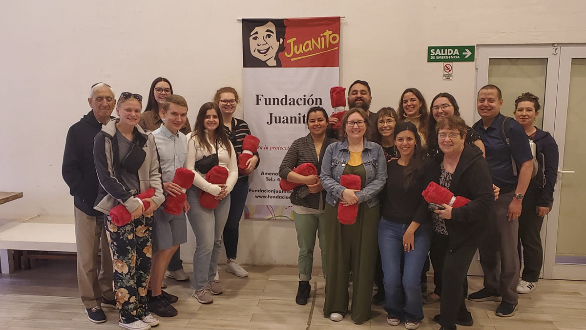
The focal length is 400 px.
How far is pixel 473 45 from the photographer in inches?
135

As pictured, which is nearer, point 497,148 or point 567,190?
point 497,148

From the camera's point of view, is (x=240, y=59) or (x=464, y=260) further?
(x=240, y=59)

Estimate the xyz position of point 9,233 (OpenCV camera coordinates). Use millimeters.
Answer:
(-2442, 592, 3461)

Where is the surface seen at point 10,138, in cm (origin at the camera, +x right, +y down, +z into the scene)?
(-276, -26, 394)

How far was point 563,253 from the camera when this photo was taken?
11.8 ft

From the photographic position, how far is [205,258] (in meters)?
2.99

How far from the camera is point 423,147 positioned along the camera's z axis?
2.61 meters

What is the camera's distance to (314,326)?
2.73m

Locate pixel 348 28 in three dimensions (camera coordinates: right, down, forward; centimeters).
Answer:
(49, -120, 352)

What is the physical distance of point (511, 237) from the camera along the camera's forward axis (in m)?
2.91

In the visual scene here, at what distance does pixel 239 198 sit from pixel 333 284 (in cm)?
113

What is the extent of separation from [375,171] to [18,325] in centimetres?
265

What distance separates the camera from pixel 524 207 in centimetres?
316

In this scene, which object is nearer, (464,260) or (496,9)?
(464,260)

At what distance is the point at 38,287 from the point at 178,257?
1158 mm

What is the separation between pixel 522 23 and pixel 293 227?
8.67ft

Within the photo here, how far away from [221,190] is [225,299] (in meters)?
0.89

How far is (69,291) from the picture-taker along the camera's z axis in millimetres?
3311

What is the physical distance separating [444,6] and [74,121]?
354 cm

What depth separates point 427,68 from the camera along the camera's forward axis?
349 centimetres
